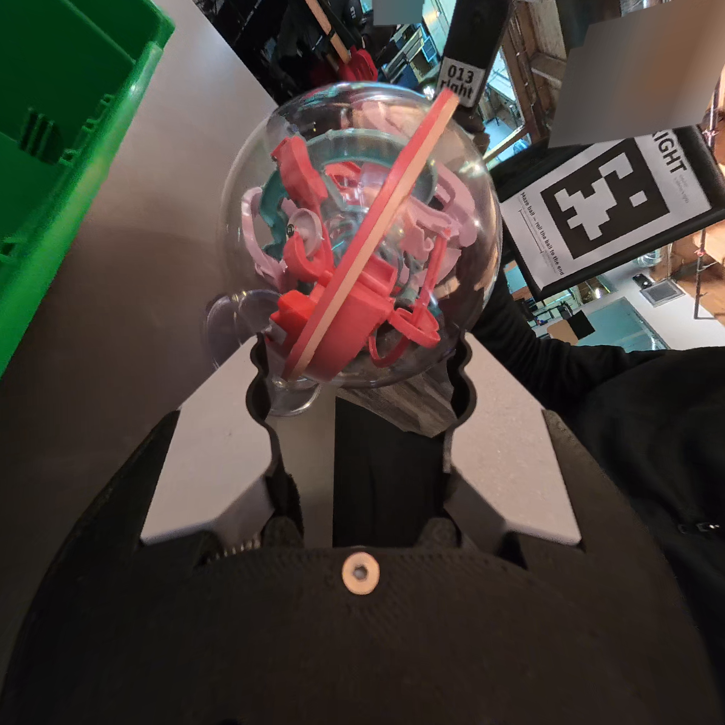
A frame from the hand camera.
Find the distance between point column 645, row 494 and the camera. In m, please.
approx. 0.301 metres
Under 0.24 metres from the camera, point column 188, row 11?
no
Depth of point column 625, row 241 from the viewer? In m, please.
approx. 0.566 metres
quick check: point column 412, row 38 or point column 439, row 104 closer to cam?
point column 439, row 104
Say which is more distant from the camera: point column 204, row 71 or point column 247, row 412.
point column 204, row 71
